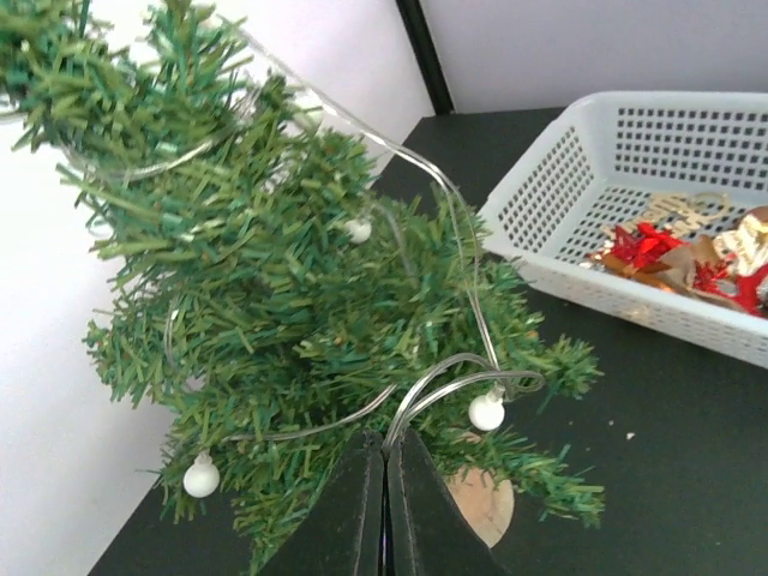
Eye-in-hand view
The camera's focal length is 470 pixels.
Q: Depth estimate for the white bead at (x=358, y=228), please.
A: Looks like 203 mm.
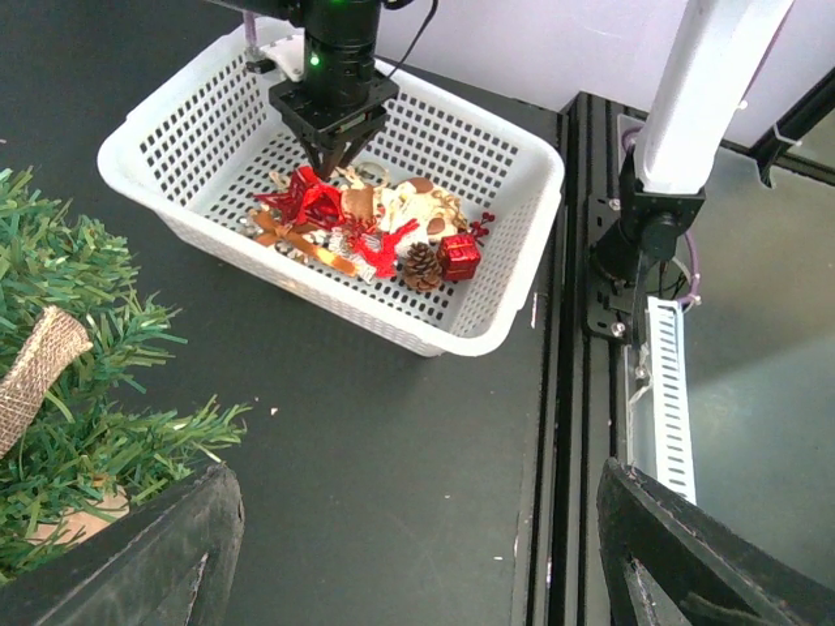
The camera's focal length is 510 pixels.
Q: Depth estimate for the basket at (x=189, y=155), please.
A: Looks like 473 mm.
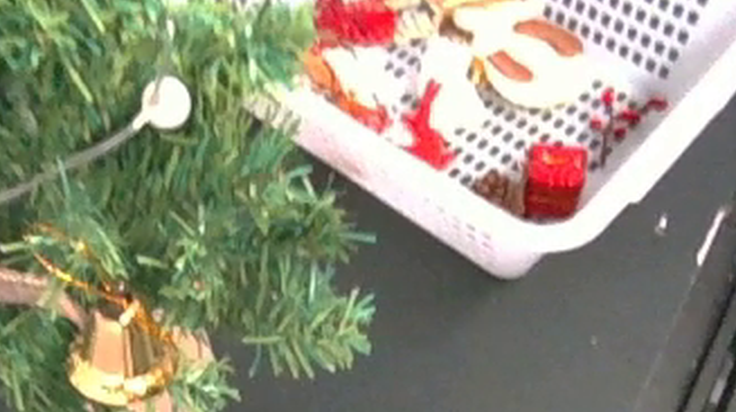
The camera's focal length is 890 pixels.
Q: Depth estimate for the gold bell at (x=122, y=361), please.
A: Looks like 274 mm.
